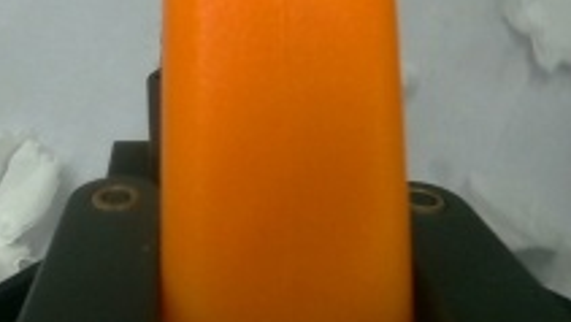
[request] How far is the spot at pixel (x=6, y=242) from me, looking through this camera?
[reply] 17.3 centimeters.
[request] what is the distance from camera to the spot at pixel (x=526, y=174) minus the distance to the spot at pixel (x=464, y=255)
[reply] 11.5 centimeters.
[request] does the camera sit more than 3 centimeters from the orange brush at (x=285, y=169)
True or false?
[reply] True.
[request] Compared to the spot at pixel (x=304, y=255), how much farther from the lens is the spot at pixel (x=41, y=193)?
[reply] 11.1 centimeters.
